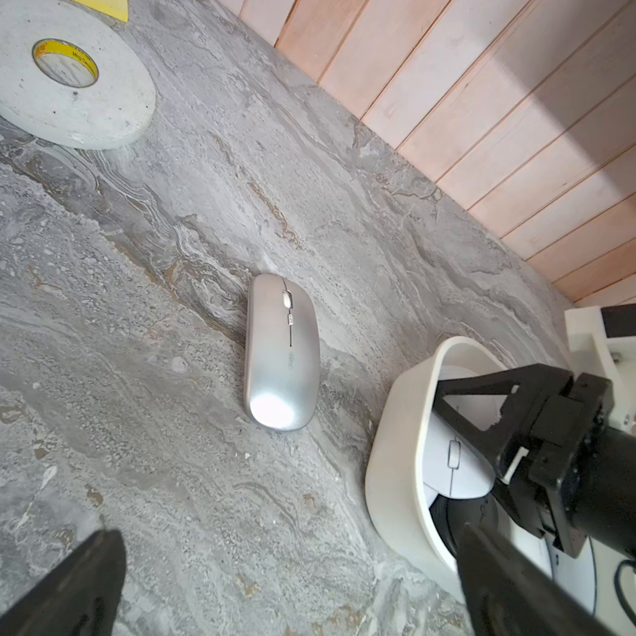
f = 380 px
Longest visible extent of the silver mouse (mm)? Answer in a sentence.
Tip to tip, the silver mouse measures about 104mm.
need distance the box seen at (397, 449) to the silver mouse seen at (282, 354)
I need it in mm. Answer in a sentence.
The vector from the box to the silver mouse has a length of 95mm.
